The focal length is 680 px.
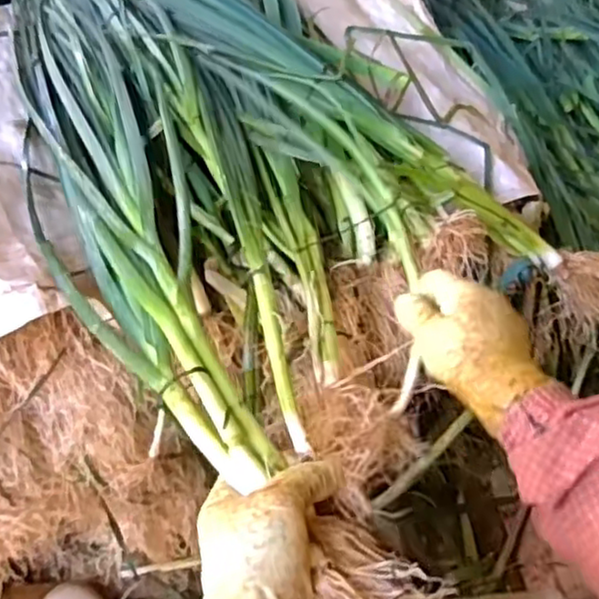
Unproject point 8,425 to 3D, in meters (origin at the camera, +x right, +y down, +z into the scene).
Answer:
(-0.241, 0.102, 0.582)

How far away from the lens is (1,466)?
0.59m

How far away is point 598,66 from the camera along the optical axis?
1014 mm

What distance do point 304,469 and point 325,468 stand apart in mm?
21

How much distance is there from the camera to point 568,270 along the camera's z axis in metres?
0.65

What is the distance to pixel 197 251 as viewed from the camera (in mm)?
615

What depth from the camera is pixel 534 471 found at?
0.39 meters

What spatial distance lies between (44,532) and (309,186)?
0.40 meters

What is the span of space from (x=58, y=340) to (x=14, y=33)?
0.42 metres

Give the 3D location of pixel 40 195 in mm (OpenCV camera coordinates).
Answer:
(-237, -96, 616)

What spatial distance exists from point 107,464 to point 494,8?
3.207 feet

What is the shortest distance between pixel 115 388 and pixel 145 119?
0.855 feet

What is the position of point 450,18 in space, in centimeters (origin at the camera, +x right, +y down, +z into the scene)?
(25.2, -47.0, 109.3)

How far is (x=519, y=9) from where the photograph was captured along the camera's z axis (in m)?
1.12

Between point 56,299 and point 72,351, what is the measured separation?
0.07 meters

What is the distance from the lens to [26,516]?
62.6 cm

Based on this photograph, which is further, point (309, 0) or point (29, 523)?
point (309, 0)

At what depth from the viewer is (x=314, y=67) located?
0.67 metres

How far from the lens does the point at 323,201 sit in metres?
0.67
